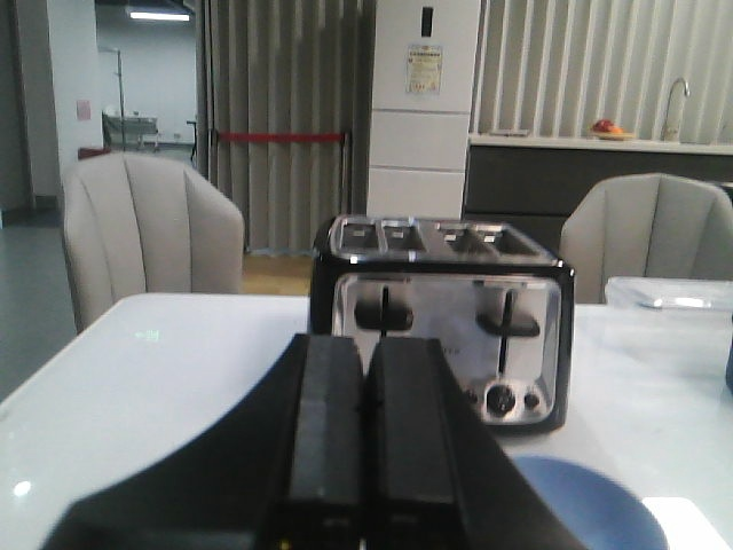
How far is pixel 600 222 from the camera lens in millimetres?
1710

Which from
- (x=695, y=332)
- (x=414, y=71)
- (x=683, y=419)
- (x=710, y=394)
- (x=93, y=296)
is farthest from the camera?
(x=414, y=71)

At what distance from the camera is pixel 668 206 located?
1.678m

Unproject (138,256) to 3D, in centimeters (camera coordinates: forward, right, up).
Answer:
(152.1, -61.8, -1.8)

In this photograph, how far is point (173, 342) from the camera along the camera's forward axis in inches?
29.35

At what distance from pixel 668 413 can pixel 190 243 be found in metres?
1.325

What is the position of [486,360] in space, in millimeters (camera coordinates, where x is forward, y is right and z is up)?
(536, 113, -106)

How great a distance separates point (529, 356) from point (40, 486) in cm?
43.4

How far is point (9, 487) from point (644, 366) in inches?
27.99

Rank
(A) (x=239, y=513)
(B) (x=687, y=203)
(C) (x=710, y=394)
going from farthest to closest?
(B) (x=687, y=203), (C) (x=710, y=394), (A) (x=239, y=513)

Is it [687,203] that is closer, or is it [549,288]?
[549,288]

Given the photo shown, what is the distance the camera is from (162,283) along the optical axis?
1.587 metres

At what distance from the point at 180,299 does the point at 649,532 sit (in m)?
0.732

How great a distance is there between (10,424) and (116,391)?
10.0 cm

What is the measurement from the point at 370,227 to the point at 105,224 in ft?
3.309

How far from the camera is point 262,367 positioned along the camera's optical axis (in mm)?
684

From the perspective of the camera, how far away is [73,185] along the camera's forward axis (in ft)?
4.508

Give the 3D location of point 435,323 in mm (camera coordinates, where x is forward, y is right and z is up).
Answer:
(529, 64, -70)

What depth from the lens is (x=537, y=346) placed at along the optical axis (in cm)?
53.2

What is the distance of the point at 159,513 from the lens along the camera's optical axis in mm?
62

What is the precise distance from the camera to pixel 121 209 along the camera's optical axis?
1487mm

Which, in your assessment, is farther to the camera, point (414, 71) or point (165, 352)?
point (414, 71)

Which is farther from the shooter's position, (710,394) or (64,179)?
(64,179)
